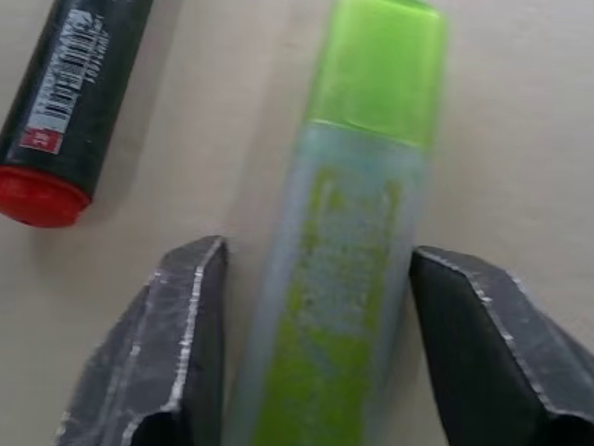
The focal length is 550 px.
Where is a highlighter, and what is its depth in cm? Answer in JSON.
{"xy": [346, 268], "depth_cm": 8.9}
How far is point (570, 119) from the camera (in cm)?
11.8
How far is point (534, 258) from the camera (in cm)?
10.7
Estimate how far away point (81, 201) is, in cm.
9.6
